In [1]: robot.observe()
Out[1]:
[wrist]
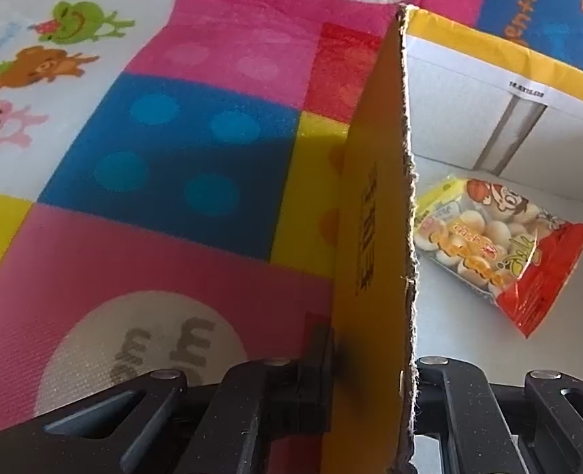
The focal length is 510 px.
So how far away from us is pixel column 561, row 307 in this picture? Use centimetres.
Looks like 20.5 cm.
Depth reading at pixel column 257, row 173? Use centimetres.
Maybe 22.2 cm.
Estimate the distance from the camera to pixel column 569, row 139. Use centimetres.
I'd estimate 22.7 cm.
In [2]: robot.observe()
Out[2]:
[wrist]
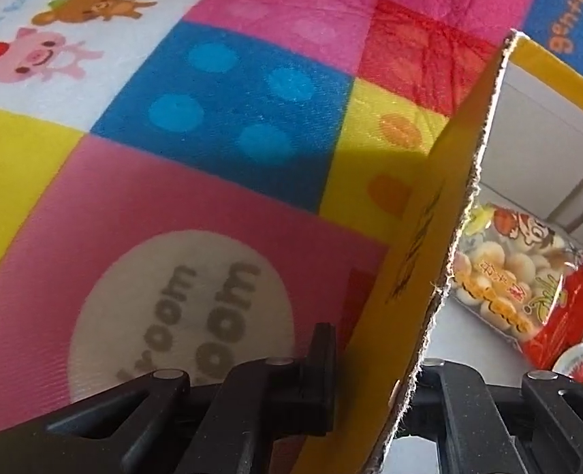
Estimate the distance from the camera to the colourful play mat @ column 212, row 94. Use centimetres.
That's 22.1 cm.
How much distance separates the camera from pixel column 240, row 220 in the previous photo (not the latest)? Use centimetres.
About 20.5 cm.
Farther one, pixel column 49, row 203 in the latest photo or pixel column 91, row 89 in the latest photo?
Pixel column 91, row 89 in the latest photo is deeper.
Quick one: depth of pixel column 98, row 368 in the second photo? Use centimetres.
The depth is 14.4 cm.
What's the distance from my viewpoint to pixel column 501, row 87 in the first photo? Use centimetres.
21.4 cm, roughly.
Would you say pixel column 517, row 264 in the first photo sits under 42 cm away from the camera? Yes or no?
yes
